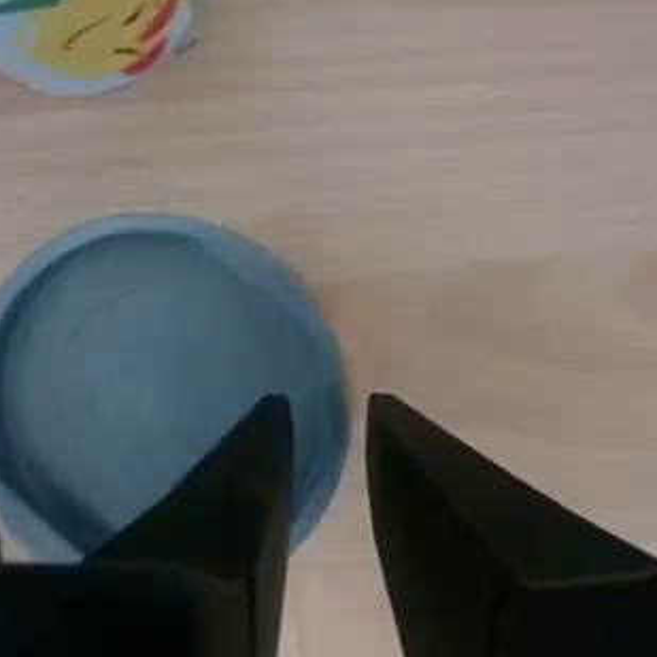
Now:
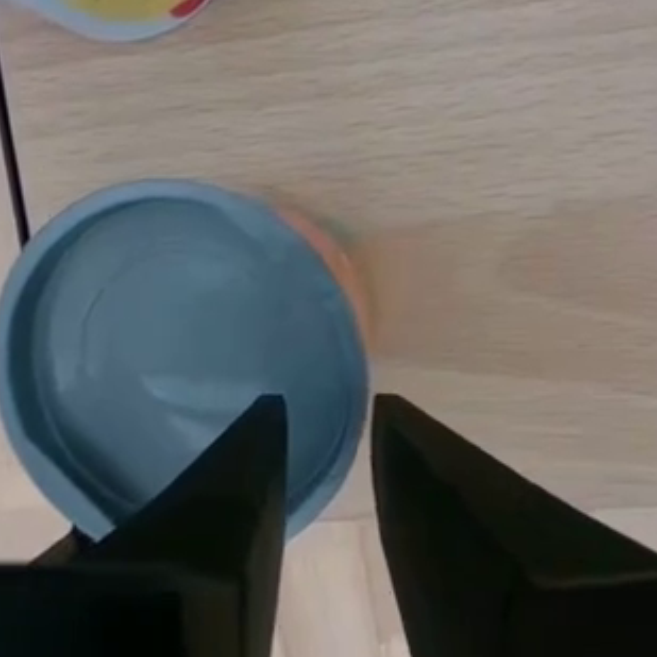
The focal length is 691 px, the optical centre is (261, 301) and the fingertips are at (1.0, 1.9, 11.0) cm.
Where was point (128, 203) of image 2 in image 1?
[110, 236]
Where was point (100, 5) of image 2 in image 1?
[58, 59]
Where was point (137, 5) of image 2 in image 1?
[92, 61]
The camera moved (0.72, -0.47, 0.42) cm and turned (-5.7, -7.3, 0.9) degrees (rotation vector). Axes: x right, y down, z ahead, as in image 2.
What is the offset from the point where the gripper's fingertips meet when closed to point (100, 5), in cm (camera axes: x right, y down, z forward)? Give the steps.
Match in image 1: (58, 59)
Lens distortion: small
Without the rotation = (58, 59) rotated by (5.7, 7.3, -0.9) degrees = (140, -10)
Parallax in x = 140 - 100 = 40 px
Pixels from centre = 140 - 261 = -121 px
Depth = (focal length * move right - pixels from centre * move ahead) / parallax = (691 * 0.72 - (-121) * 0.42) / 40 = (497.52 - (-50.82)) / 40 = 548.34 / 40 = 13.7 cm
Right of the camera = (x - centre x) * depth / focal length = (100 - 261) * 13.7 / 691 = -3.2 cm
Down from the camera = (y - centre y) * depth / focal length = (5 - 301) * 13.7 / 691 = -5.9 cm
Offset = (right, down, depth) - fingertips = (-3.2, -5.9, 13.7) - (1.0, 1.9, 11.0) = (-4.2, -7.8, 2.7) cm
Between the fingers? no
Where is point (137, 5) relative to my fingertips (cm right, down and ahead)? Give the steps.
Match in image 1: (92, 61)
Lens distortion: small
Without the rotation = (92, 61) rotated by (5.7, 7.3, -0.9) degrees = (174, -10)
Parallax in x = 174 - 137 = 37 px
Pixels from centre = 174 - 261 = -87 px
Depth = (focal length * move right - pixels from centre * move ahead) / parallax = (691 * 0.72 - (-87) * 0.42) / 37 = (497.52 - (-36.54)) / 37 = 534.06 / 37 = 14.4 cm
Right of the camera = (x - centre x) * depth / focal length = (137 - 261) * 14.4 / 691 = -2.6 cm
Down from the camera = (y - centre y) * depth / focal length = (5 - 301) * 14.4 / 691 = -6.2 cm
Offset = (right, down, depth) - fingertips = (-2.6, -6.2, 14.4) - (1.0, 1.9, 11.0) = (-3.6, -8.1, 3.4) cm
Between the fingers? no
